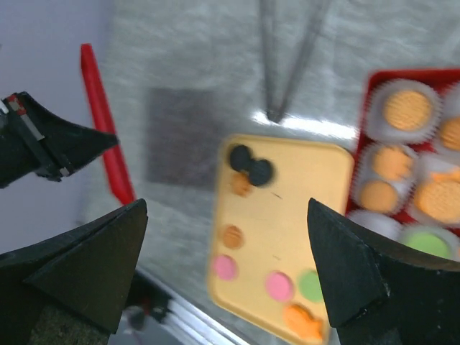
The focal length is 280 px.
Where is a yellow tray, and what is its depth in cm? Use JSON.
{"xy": [310, 169], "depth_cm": 41.7}
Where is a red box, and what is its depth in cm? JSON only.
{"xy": [440, 79], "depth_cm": 30.4}
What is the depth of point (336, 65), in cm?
39.7
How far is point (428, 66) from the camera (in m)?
0.34
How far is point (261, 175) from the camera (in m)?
0.45
